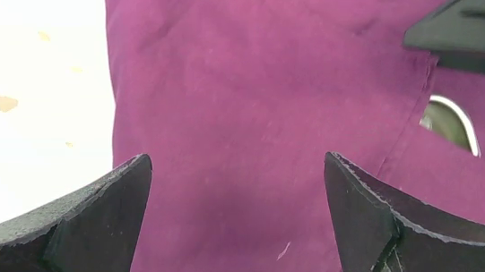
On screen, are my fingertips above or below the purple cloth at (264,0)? below
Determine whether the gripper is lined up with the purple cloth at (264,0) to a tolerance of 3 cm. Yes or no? no
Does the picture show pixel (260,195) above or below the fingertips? below
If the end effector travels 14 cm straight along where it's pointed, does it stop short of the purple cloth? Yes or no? yes
